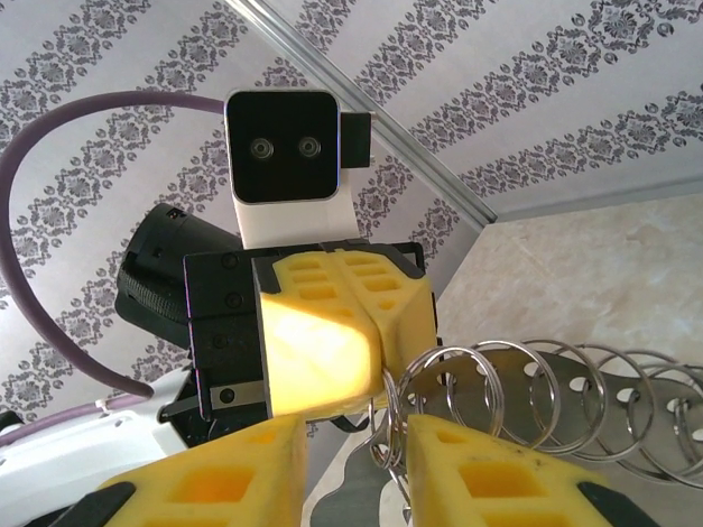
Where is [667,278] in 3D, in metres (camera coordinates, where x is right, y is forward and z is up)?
(0.330, 0.453, -0.016)

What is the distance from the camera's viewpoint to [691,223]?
0.47 m

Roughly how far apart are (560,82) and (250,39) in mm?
531

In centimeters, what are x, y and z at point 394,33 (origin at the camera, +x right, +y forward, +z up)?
(6.2, 64.5, 33.7)

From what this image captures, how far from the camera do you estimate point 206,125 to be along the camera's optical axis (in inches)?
30.07

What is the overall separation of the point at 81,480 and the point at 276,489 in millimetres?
304

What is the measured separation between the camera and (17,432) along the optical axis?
1.053 ft

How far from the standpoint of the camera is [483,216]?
904mm

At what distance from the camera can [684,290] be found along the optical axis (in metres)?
0.43

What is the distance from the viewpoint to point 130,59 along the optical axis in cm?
72.5

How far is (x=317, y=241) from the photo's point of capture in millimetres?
189

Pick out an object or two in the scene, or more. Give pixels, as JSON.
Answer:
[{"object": "keyring", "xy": [534, 377]}]

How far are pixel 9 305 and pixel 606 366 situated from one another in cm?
81.7

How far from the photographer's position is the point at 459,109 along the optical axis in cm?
70.3

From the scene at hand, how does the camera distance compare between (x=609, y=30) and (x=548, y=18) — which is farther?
(x=548, y=18)

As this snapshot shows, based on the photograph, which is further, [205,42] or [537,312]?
[205,42]

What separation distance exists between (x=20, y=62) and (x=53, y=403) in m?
0.53

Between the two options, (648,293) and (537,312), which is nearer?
(648,293)
